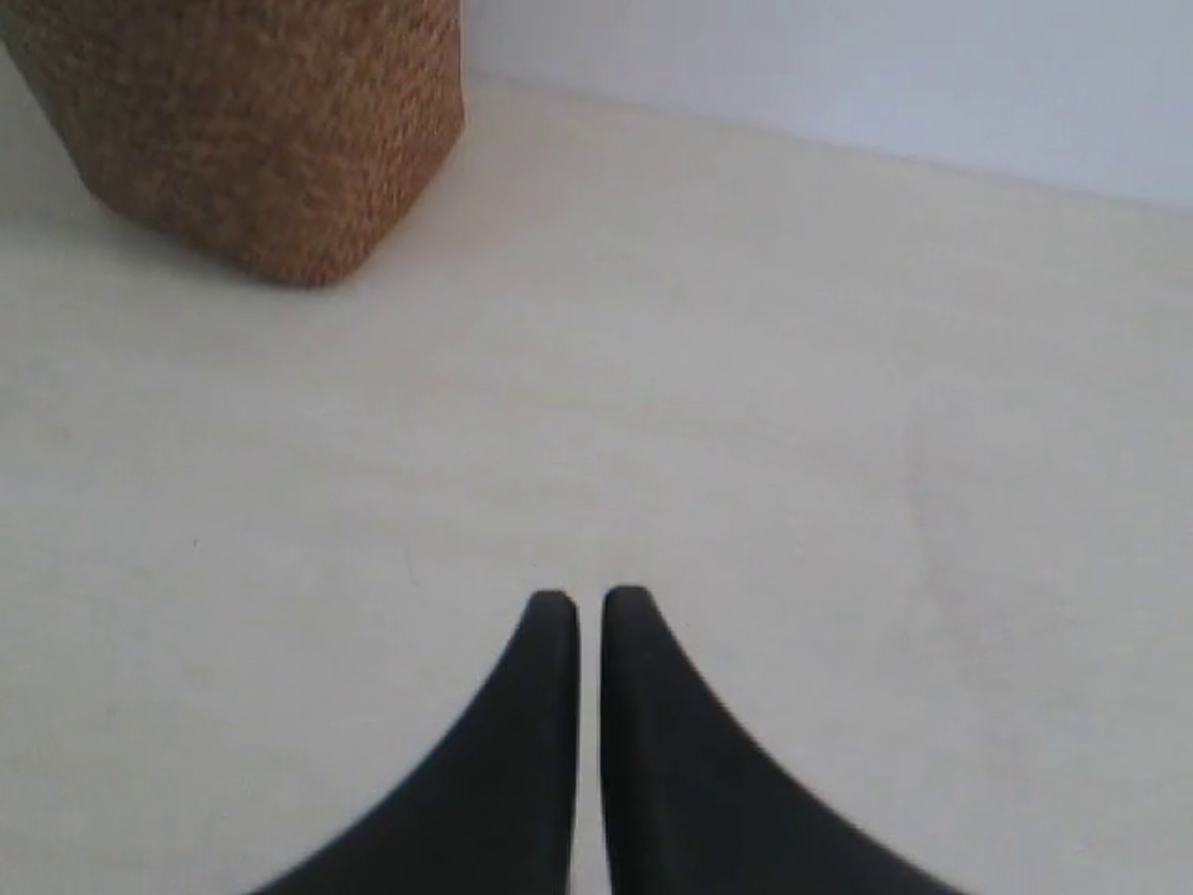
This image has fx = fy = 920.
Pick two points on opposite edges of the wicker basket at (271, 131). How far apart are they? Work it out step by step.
Actual size: about 18.9 cm
Opposite edges: (64, 142), (453, 142)
Size in pixels = 453 - 64 = 389 px
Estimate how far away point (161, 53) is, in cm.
34.6
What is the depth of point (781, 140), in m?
0.58
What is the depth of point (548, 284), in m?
0.50
